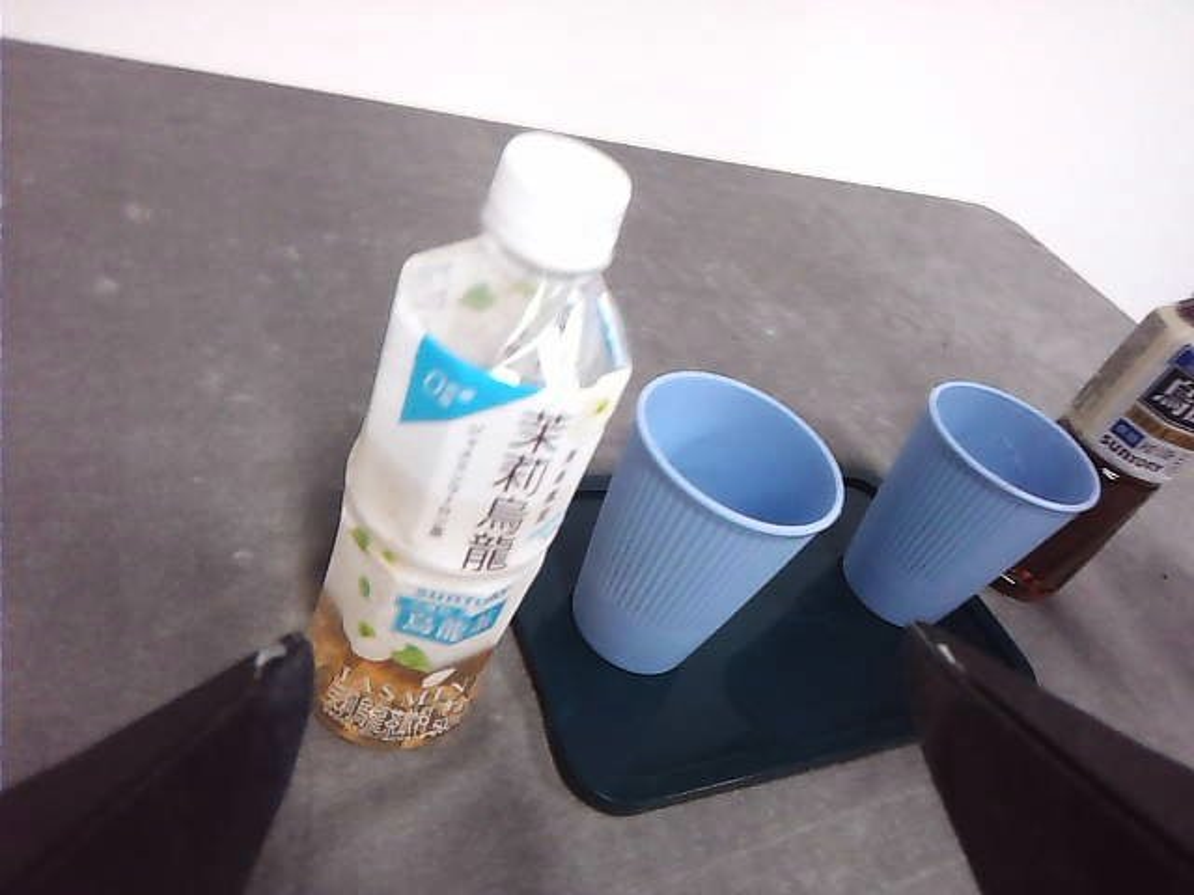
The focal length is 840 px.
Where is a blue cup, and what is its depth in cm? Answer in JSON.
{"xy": [691, 554], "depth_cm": 29.8}
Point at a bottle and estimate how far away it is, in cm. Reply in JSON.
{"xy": [504, 371], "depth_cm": 19.4}
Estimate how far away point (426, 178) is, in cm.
61.7
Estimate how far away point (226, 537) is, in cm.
33.9
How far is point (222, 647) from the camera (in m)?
0.31
